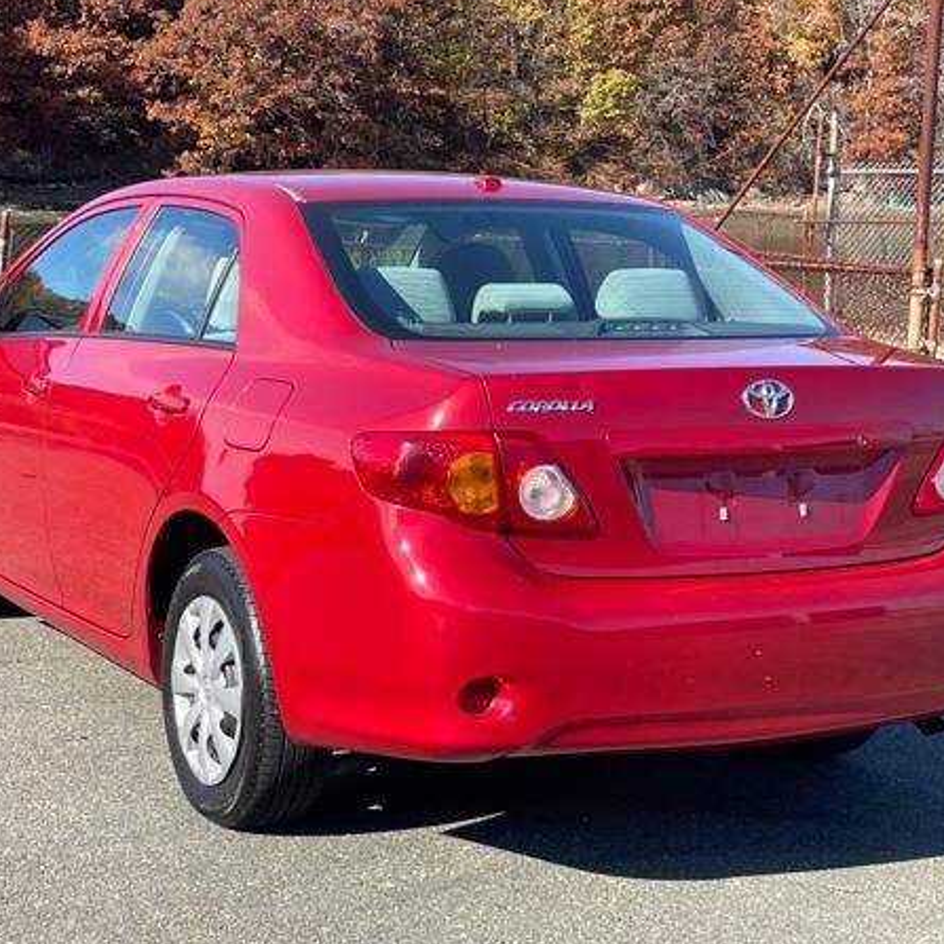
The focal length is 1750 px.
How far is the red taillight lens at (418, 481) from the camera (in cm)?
371.3
